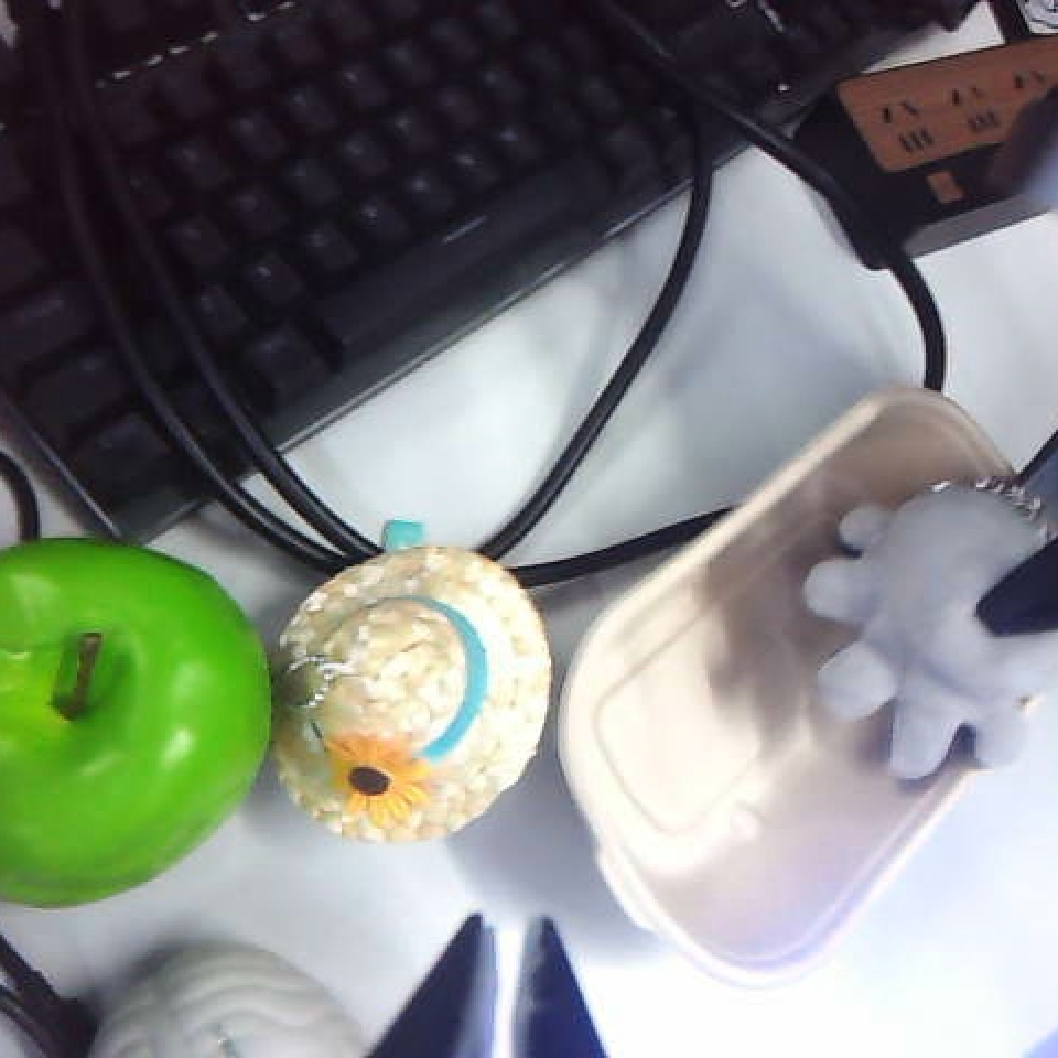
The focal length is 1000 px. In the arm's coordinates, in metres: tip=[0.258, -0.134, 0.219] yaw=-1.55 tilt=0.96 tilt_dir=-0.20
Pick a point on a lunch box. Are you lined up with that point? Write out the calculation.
Lunch box: at (699, 730)
Where the gripper would land if it went straight down: (338, 955)
Gap right in the picture ≈ 0.101 m
Gap up in the picture ≈ 0.067 m
Picture right, in the arm's axes = (cos(yaw), sin(yaw)) = (cos(-1.55), sin(-1.55)) = (0.021, -1.000)
Picture up, in the arm's axes = (-sin(yaw), cos(yaw)) = (1.000, 0.021)
Move = gap right * picture right + gap up * picture up = 0.101 * (0.021, -1.000) + 0.067 * (1.000, 0.021) = (0.069, -0.100) m
New position = tip + move = (0.258, -0.134) + (0.069, -0.100) = (0.327, -0.234) m
Length of the move = sqrt(0.069^2 + (-0.100)^2) = 0.121 m
Lined up (within 0.02 m)? 0.121 >= 0.02, so no
